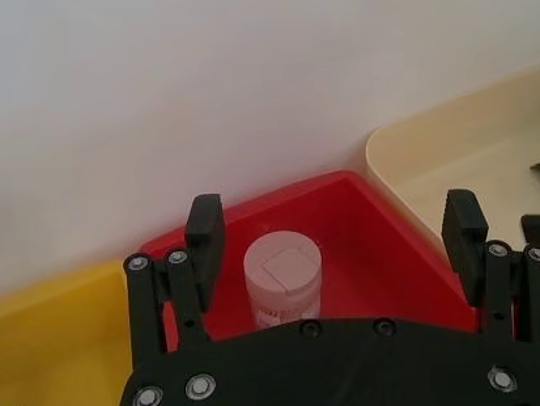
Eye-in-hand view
Q1. Depth estimate for the spot at pixel <84, 37>, please. Use cm. Roughly is fine.
A1. 28 centimetres

Q2. Depth estimate for the spot at pixel <22, 295>, please. Use cm. Roughly is fine.
A2. 35 centimetres

Q3. Depth estimate for the spot at pixel <198, 271>, please. Use cm. Roughly is fine.
A3. 15 centimetres

Q4. Depth estimate for the spot at pixel <137, 132>, please. Use cm. Roughly is fine.
A4. 33 centimetres

